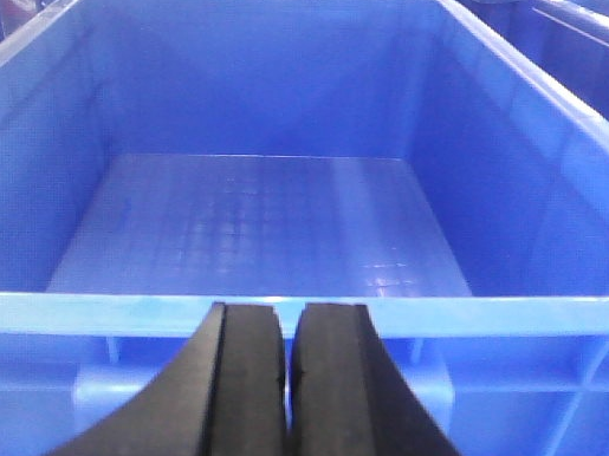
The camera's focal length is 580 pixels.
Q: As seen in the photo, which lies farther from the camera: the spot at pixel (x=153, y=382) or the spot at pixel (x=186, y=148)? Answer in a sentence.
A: Measured from the camera, the farther of the spot at pixel (x=153, y=382) and the spot at pixel (x=186, y=148) is the spot at pixel (x=186, y=148).
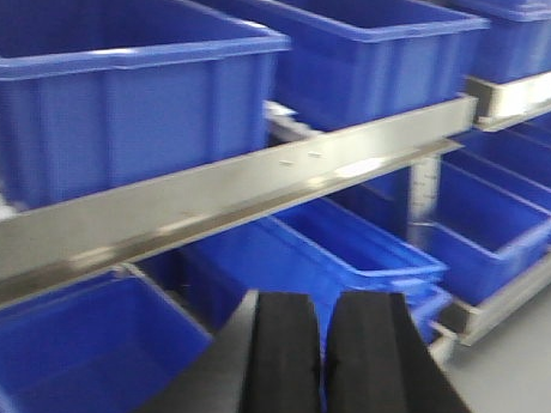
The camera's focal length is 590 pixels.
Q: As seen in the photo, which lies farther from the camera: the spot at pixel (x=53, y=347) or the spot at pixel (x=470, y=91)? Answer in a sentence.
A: Measured from the camera, the farther of the spot at pixel (x=53, y=347) and the spot at pixel (x=470, y=91) is the spot at pixel (x=470, y=91).
